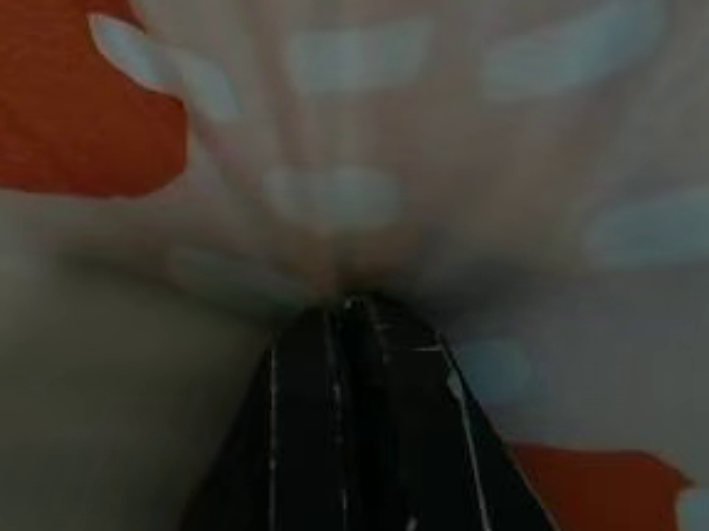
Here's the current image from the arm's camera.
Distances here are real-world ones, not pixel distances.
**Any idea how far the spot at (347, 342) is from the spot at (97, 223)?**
About 0.027 meters.

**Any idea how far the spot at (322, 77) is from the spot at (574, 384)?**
About 0.035 meters.

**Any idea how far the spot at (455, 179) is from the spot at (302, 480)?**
About 0.032 meters.

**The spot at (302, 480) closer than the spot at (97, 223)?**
Yes

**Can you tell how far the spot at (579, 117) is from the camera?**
The spot at (579, 117) sits about 0.088 meters away.

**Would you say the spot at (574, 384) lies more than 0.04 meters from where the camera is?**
Yes

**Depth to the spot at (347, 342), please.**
0.086 meters, roughly.

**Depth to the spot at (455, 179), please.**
0.092 meters from the camera.

